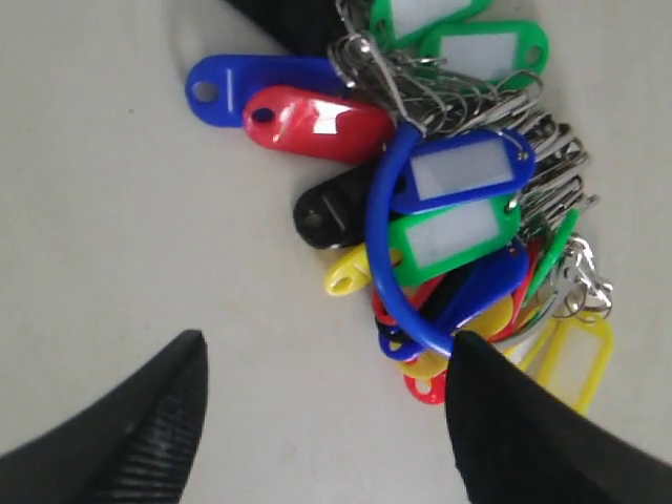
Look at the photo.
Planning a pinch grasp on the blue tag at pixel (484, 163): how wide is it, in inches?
0.8 in
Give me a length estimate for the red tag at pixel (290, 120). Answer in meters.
0.045 m
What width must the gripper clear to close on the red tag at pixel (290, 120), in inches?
0.8 in
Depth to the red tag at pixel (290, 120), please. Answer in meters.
0.153 m
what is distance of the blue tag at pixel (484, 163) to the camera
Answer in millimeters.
159 mm
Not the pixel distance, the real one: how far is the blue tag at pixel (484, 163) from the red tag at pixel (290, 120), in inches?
2.4 in
